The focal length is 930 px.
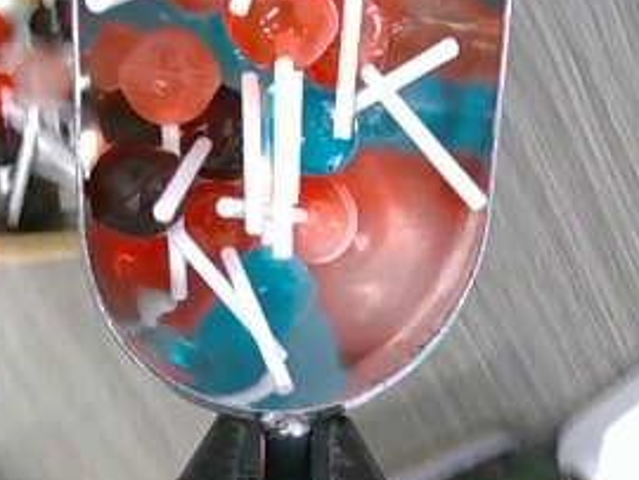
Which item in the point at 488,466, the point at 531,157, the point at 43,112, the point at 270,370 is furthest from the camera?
the point at 531,157

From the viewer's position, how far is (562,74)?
29.5 cm

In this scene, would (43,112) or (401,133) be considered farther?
(43,112)

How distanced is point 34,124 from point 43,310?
5.4 centimetres

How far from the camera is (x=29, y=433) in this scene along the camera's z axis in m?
0.260

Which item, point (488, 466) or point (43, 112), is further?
point (488, 466)

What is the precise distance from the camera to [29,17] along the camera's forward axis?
237mm

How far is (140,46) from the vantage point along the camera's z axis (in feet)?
0.427

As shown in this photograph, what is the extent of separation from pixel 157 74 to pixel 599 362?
221 mm

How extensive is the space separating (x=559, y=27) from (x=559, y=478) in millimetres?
138

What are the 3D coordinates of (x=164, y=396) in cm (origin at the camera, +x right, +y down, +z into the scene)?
(-4.6, 4.6, 27.0)

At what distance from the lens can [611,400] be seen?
303mm

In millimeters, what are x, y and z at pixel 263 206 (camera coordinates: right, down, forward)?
(-8, -4, 133)

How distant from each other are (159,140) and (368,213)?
3.1 cm

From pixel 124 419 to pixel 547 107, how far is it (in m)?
0.161

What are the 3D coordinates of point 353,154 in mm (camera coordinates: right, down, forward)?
(5, -12, 134)

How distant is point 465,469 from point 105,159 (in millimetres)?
182

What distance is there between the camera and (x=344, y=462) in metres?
0.116

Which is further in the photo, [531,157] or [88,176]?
[531,157]

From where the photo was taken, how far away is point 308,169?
0.437ft

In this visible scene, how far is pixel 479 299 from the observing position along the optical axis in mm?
294

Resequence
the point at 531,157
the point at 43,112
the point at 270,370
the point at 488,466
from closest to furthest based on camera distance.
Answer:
1. the point at 270,370
2. the point at 43,112
3. the point at 488,466
4. the point at 531,157

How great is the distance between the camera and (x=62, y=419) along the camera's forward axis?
26.2 cm
